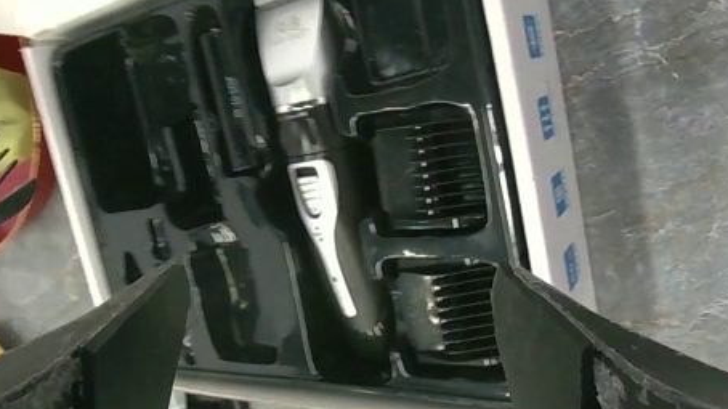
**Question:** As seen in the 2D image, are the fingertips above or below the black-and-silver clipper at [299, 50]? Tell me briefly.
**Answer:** In the 2D image, the fingertips are below the black-and-silver clipper at [299, 50].

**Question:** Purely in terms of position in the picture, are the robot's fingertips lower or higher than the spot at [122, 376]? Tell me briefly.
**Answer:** The robot's fingertips are higher in the picture.

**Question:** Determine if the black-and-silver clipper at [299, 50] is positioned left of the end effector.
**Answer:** Yes.

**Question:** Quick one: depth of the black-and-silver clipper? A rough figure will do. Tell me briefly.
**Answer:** Around 269mm.

